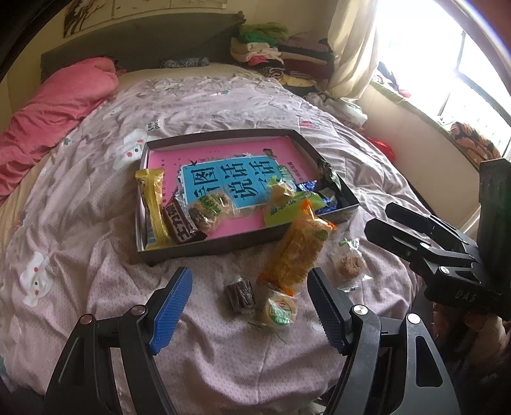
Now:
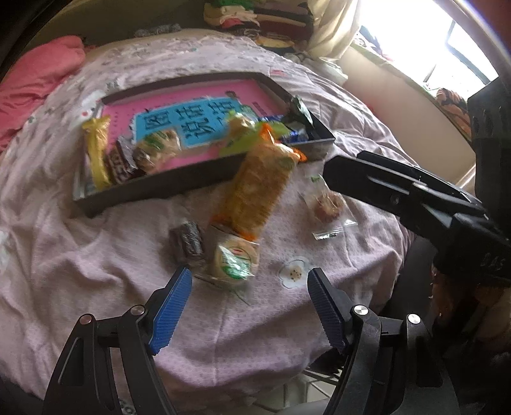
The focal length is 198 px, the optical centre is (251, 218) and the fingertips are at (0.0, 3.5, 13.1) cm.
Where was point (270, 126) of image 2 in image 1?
[309, 199]
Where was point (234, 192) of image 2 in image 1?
[281, 258]
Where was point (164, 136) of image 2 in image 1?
[219, 200]
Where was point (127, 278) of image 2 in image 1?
[191, 322]
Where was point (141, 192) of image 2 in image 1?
[200, 250]
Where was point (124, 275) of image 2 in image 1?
[188, 319]
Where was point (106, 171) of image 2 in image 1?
[165, 226]
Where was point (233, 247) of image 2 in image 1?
[279, 301]
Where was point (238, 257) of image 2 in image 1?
[283, 308]
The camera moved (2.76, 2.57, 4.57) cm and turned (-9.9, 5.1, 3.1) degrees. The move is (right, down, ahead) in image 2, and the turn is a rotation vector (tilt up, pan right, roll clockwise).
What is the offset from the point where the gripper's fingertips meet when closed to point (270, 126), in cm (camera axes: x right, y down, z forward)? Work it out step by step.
Same point in image 1: (309, 199)
Lens distortion: too large to triangulate
Depth by eye ≈ 18.7 cm
Right of the camera ≈ 2.0 cm
Down from the camera ≈ -9.5 cm
Offset = (right, down, depth) − fingertips = (2.0, -9.5, 18.7) − (0.0, 3.5, 13.1) = (2.0, -13.0, 5.6) cm
Between the fingers? no
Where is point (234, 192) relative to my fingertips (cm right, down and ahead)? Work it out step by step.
Same point in image 1: (281, 258)
Lens distortion: small
With the camera's turn undone = (281, 258) rotated by (9.9, -5.1, -3.1) degrees = (264, 222)
Parallax in x = 264 − 234 = 30 px
Pixels from centre = 264 − 251 = 13 px
Depth = (focal length × move right − pixels from centre × move ahead) ÷ parallax = (198 × 2.76 − 13 × 4.57) ÷ 30 = (546.48 − 59.41) ÷ 30 = 487.07 ÷ 30 = 16.2 cm
Right of the camera = (x − centre x) × depth ÷ focal length = (234 − 251) × 16.2 ÷ 198 = -1.4 cm
Down from the camera = (y − centre y) × depth ÷ focal length = (192 − 218) × 16.2 ÷ 198 = -2.1 cm
Offset = (right, down, depth) − fingertips = (-1.4, -2.1, 16.2) − (0.0, 3.5, 13.1) = (-1.4, -5.6, 3.1) cm
Between the fingers? no
